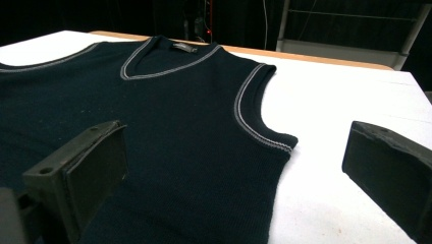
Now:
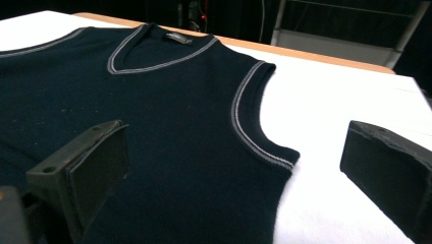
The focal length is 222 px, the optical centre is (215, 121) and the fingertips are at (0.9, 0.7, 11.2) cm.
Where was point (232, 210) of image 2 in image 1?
[235, 187]
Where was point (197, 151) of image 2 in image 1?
[202, 141]
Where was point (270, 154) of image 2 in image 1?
[270, 139]
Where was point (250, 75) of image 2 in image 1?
[251, 76]
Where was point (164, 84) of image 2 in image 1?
[172, 87]
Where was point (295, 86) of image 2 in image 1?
[296, 84]
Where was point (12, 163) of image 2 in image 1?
[41, 153]
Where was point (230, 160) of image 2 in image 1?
[233, 146]
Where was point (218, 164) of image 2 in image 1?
[222, 149]
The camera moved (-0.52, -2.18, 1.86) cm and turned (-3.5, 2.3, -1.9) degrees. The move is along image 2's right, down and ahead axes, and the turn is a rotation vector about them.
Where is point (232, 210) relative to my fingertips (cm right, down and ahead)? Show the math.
In image 1: (235, 187)
Lens distortion: small
With the camera's turn undone = (235, 187) rotated by (3.5, -2.3, 1.9) degrees = (224, 173)
Disparity in y = 173 − 210 = -37 px
Pixels from centre = 173 − 121 = 52 px
Depth = (focal length × move down − pixels from centre × move ahead) ÷ disparity = (222 × (-2.18) − 52 × 1.86) ÷ (-37) = (-483.96 − 96.72) ÷ (-37) = -580.68 ÷ (-37) = 15.7 cm
Right of the camera = (x − centre x) × depth ÷ focal length = (232 − 215) × 15.7 ÷ 222 = 1.2 cm
Down from the camera = (y − centre y) × depth ÷ focal length = (210 − 121) × 15.7 ÷ 222 = 6.3 cm
Offset = (right, down, depth) − fingertips = (1.2, 6.3, 15.7) − (0.9, 0.7, 11.2) = (0.3, 5.6, 4.5) cm
Would closing now pinch that exact spot? no
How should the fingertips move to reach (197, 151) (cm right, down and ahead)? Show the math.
In image 1: (202, 141)
Lens distortion: small
With the camera's turn undone = (202, 141) rotated by (3.5, -2.3, 1.9) degrees = (193, 127)
Disparity in y = 127 − 151 = -24 px
Pixels from centre = 127 − 121 = 6 px
Depth = (focal length × move down − pixels from centre × move ahead) ÷ disparity = (222 × (-2.18) − 6 × 1.86) ÷ (-24) = (-483.96 − 11.16) ÷ (-24) = -495.12 ÷ (-24) = 20.6 cm
Right of the camera = (x − centre x) × depth ÷ focal length = (197 − 215) × 20.6 ÷ 222 = -1.7 cm
Down from the camera = (y − centre y) × depth ÷ focal length = (151 − 121) × 20.6 ÷ 222 = 2.8 cm
Offset = (right, down, depth) − fingertips = (-1.7, 2.8, 20.6) − (0.9, 0.7, 11.2) = (-2.6, 2.1, 9.4) cm
Would closing now pinch that exact spot? no
